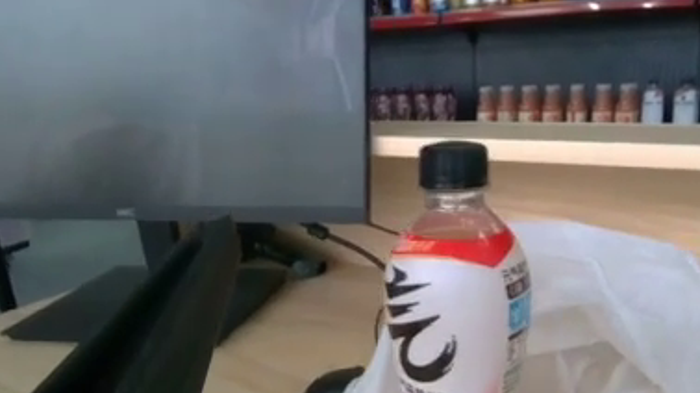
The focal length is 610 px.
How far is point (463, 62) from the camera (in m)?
2.021
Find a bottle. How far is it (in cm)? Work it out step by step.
Position in the image: (460, 278)
Edges: (391, 351), (525, 351)
Apparent span = 525 − 391 = 134 px
Real span ≈ 6.1 cm
Depth = focal length × real span ÷ apparent span = 610 × 6.1 ÷ 134 = 27.8 cm
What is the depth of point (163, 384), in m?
0.084
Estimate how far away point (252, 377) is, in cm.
52.3
